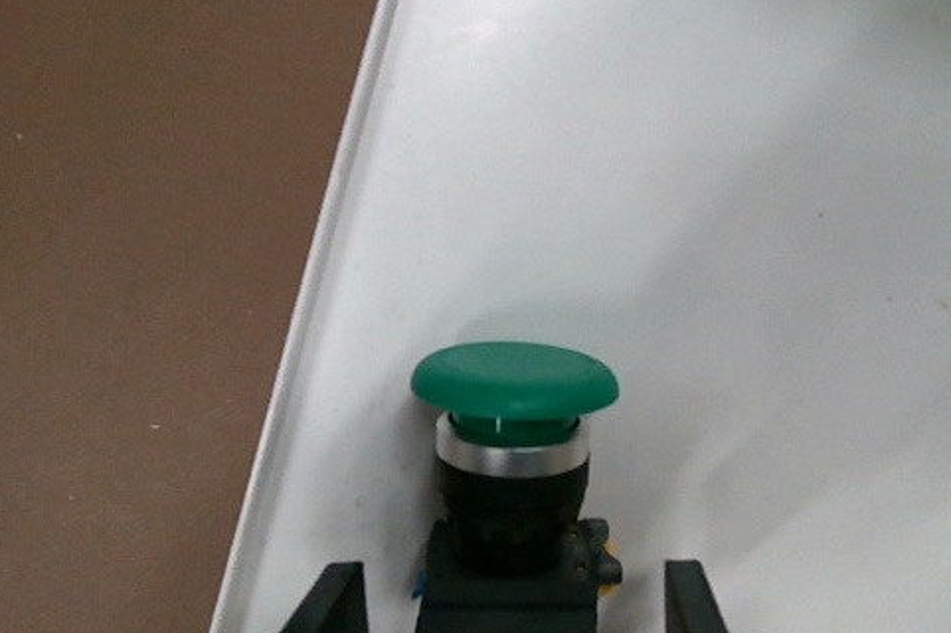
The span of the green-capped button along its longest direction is 0.036 metres.
